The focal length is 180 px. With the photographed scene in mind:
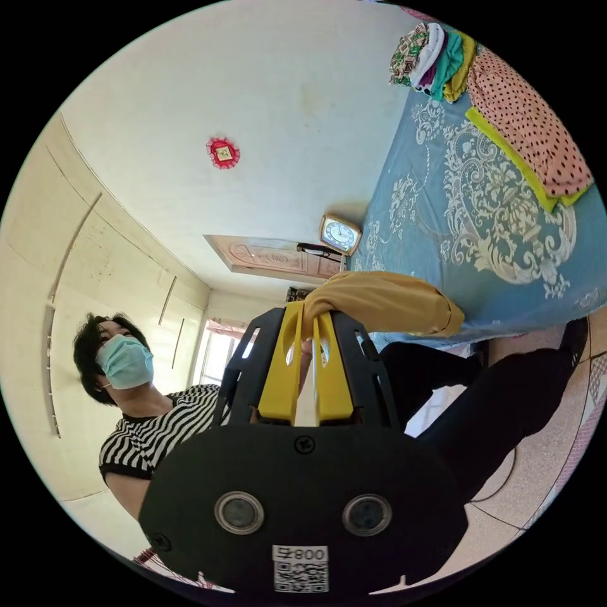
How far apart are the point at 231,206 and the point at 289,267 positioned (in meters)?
1.501

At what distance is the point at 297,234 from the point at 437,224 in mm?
1679

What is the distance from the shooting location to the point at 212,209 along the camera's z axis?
1.640m

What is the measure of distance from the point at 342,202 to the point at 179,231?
7.539 feet

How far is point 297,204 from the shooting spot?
58.25 inches

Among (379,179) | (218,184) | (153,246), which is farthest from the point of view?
(153,246)

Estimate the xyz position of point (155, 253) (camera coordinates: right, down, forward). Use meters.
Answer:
(-2.620, -0.971, 2.383)

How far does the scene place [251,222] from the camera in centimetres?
183.3

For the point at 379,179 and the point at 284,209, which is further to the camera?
the point at 284,209

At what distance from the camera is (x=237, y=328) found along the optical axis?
413.1cm

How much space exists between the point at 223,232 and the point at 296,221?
104.4cm

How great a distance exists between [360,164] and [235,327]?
407.0 centimetres

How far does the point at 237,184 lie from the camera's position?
1.300 meters

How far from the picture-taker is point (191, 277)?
11.599 ft

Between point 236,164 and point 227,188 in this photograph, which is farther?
point 227,188

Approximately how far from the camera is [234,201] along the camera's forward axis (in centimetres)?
151.6

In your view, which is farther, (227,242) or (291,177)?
(227,242)

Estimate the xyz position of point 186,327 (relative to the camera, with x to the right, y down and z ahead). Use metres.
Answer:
(-2.793, 0.442, 3.637)

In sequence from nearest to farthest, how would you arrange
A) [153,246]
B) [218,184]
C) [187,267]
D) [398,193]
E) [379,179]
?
[398,193] < [379,179] < [218,184] < [153,246] < [187,267]

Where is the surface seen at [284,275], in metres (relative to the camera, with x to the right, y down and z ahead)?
(-0.367, -0.597, 3.162)

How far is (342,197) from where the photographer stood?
130.2 cm

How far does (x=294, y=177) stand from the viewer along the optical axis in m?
1.193

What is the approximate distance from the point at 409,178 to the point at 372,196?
2.270ft
